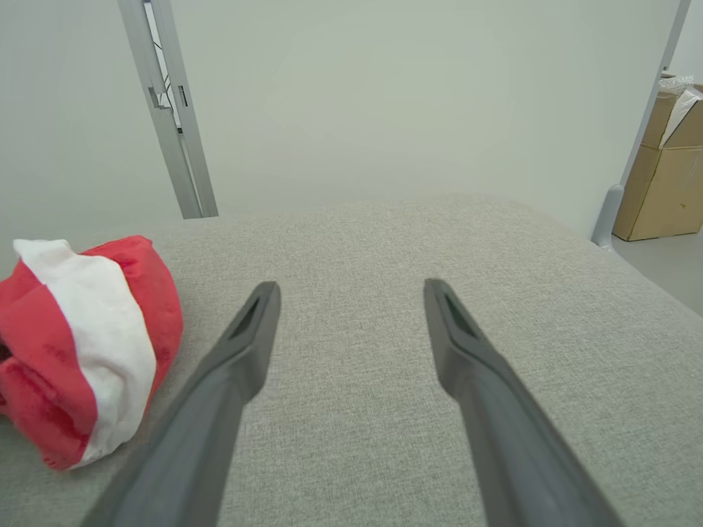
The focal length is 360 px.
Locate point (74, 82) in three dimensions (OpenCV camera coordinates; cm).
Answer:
(-48.4, -31.7, 59.6)

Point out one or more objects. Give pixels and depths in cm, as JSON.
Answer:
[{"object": "box", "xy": [683, 169], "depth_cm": 106.3}]

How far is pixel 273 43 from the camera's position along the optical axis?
624mm

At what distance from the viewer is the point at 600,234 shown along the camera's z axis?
96.0 cm

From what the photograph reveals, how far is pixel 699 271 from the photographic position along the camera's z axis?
1.064 meters

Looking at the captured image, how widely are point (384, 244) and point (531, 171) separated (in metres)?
0.624

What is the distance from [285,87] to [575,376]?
64.4cm

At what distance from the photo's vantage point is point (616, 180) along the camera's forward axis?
2.925 feet

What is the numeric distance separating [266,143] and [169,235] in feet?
1.190

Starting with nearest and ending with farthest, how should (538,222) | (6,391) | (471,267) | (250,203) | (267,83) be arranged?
(6,391) < (471,267) < (538,222) < (267,83) < (250,203)

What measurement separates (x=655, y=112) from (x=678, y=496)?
1.198 m

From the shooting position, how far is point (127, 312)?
185 mm

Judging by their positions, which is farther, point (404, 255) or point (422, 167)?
point (422, 167)

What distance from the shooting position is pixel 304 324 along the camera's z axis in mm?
276

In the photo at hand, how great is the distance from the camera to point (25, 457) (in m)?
0.189

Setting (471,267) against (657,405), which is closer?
(657,405)

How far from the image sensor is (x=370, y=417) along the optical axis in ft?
0.706

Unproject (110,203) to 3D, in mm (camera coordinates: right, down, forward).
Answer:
(-495, -124, 715)
